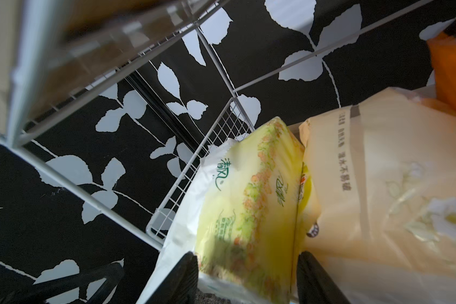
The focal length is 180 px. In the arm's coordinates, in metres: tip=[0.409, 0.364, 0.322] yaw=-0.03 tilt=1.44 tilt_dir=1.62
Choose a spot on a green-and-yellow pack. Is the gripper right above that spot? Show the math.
Green-and-yellow pack: at (249, 213)
Spot straight below the gripper: (245, 258)
Error right in the image ≈ 0.008 m
Error up in the image ≈ 0.017 m
Image right, in the arm's axes = (cos(yaw), sin(yaw)) = (cos(-0.03), sin(-0.03)) = (1.000, -0.030)
Image up, in the arm's axes = (-sin(yaw), cos(yaw)) = (0.030, 1.000)
Move = error right × image right + error up × image up = 0.008 × (1.000, -0.030) + 0.017 × (0.030, 1.000) = (0.009, 0.017) m
Target = tip + move = (0.409, 0.364) + (0.009, 0.017) = (0.418, 0.381) m
Length of the move = √(0.009² + 0.017²) = 0.019 m
Lined up (within 0.02 m)? 0.019 < 0.02, so yes
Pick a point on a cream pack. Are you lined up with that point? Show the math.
Cream pack: at (395, 184)
Spot straight below the gripper: (245, 258)
Error right in the image ≈ 0.076 m
Error up in the image ≈ 0.008 m
Image right, in the arm's axes = (cos(yaw), sin(yaw)) = (cos(-0.03), sin(-0.03)) = (1.000, -0.030)
Image up, in the arm's axes = (-sin(yaw), cos(yaw)) = (0.030, 1.000)
Move = error right × image right + error up × image up = 0.076 × (1.000, -0.030) + 0.008 × (0.030, 1.000) = (0.076, 0.006) m
Target = tip + move = (0.409, 0.364) + (0.076, 0.006) = (0.485, 0.370) m
Length of the move = √(0.076² + 0.006²) = 0.076 m
Lined up (within 0.02 m)? 0.076 ≥ 0.02, so no
